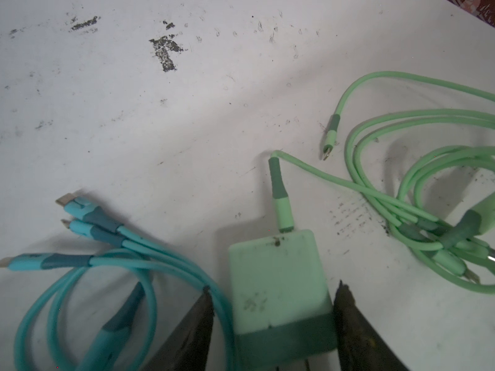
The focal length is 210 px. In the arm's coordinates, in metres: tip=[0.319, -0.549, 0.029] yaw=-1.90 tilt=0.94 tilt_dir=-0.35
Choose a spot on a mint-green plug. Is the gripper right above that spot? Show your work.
Mint-green plug: at (277, 282)
Going straight down, the gripper lands at: (269, 301)
Gap right in the image: about 0.003 m
Gap up in the image: about 0.007 m
Image right, in the arm's axes = (cos(yaw), sin(yaw)) = (cos(-1.90), sin(-1.90)) = (-0.323, -0.946)
Image up, in the arm's axes = (-sin(yaw), cos(yaw)) = (0.946, -0.323)
Move = gap right * image right + gap up * image up = 0.003 * (-0.323, -0.946) + 0.007 * (0.946, -0.323) = (0.006, -0.005) m
Goal = tip + move = (0.319, -0.549) + (0.006, -0.005) = (0.325, -0.554) m
Length of the move = sqrt(0.006^2 + (-0.005)^2) = 0.008 m
Lined up (within 0.02 m)? 0.008 < 0.02, so yes
